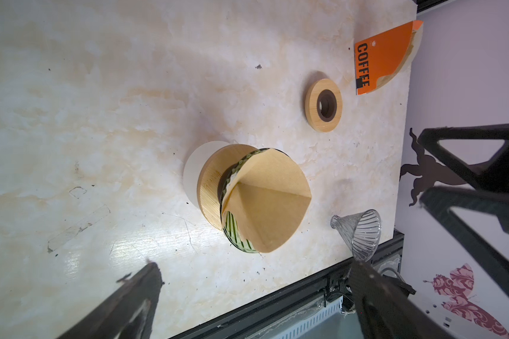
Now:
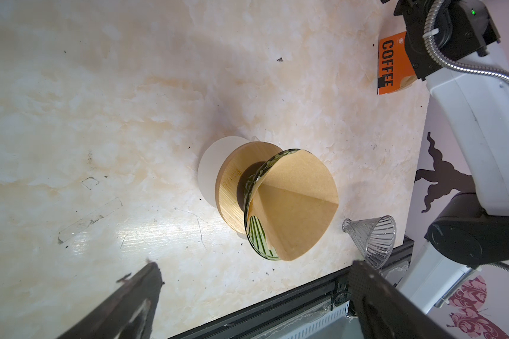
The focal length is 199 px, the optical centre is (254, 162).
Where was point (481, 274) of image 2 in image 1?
[468, 261]
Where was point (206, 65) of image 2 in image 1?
[186, 75]
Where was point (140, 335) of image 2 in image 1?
on the gripper
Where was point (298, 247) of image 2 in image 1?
[276, 240]
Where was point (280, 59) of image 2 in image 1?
[259, 66]
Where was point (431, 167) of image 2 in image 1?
[415, 162]
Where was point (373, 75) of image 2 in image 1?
[351, 76]
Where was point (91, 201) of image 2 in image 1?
[79, 209]
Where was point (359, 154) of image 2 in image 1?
[342, 152]
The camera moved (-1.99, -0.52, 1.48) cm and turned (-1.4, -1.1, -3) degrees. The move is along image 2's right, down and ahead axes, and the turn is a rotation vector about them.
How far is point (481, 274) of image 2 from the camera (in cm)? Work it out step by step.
In image 1: (468, 261)
Lens distortion: small, but non-square pixels can throw off triangulation
Depth by eye ≈ 56.2 cm
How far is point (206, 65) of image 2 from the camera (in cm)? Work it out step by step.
In image 1: (186, 75)
Lens distortion: small, but non-square pixels can throw off triangulation
Depth by eye ≈ 26.9 cm
